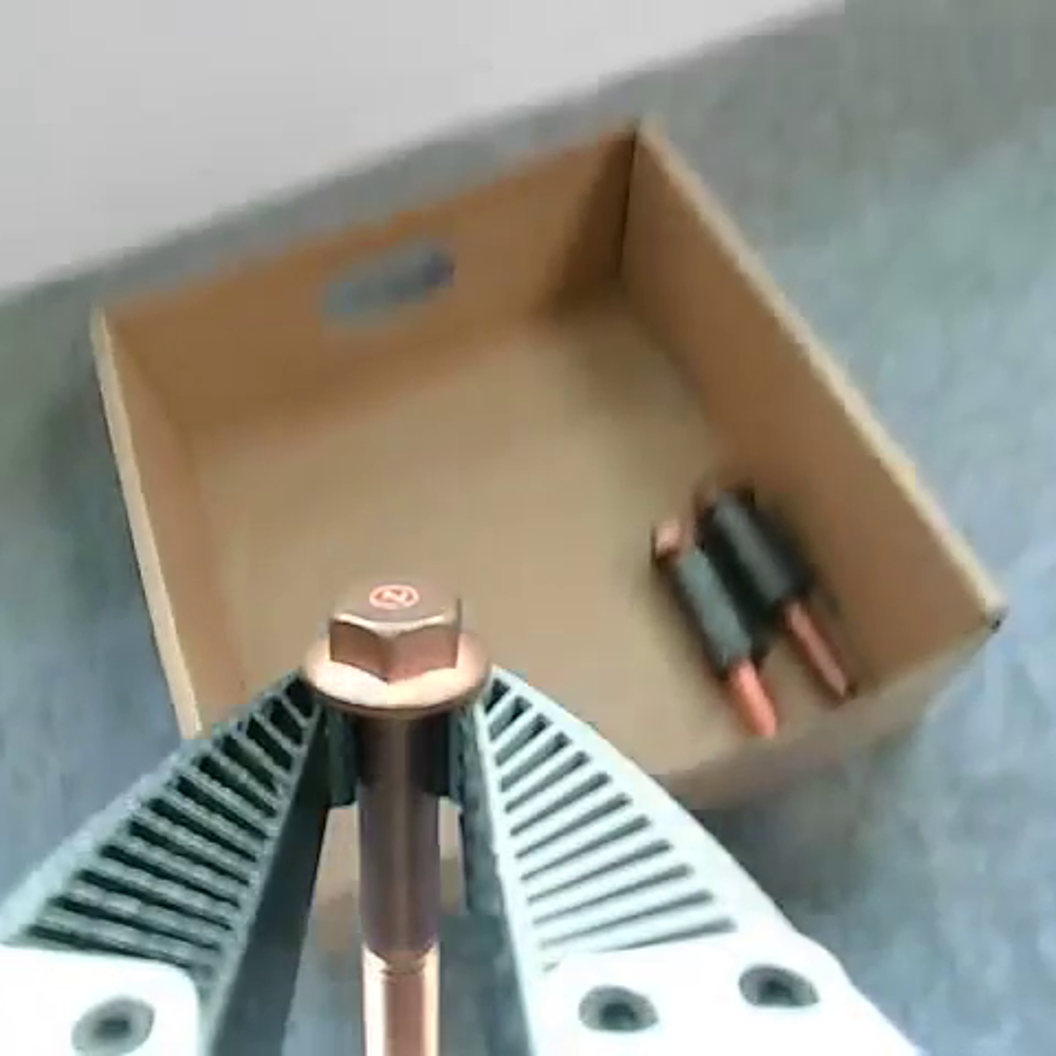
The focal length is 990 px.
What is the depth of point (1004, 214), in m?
0.36
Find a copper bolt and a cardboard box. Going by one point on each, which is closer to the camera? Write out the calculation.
Copper bolt: at (394, 661), depth ~ 10.8 cm
Cardboard box: at (463, 394), depth ~ 35.5 cm
Comparison: 10.8 < 35.5
Answer: copper bolt
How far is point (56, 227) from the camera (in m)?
0.39
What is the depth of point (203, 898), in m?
0.09
